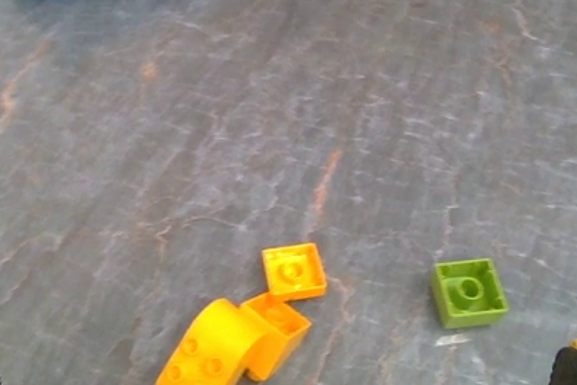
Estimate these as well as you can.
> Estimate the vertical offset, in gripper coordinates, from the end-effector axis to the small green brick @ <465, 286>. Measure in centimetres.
Down 13.9 centimetres.
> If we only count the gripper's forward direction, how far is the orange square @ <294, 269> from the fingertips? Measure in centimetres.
20.5 centimetres.
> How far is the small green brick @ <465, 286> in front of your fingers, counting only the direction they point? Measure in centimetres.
19.1 centimetres.
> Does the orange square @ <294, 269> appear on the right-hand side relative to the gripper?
Yep.
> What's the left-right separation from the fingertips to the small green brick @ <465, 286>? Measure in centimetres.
Right 11.0 centimetres.
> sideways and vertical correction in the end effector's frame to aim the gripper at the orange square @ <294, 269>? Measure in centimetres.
Right 1.2 centimetres / down 13.8 centimetres.
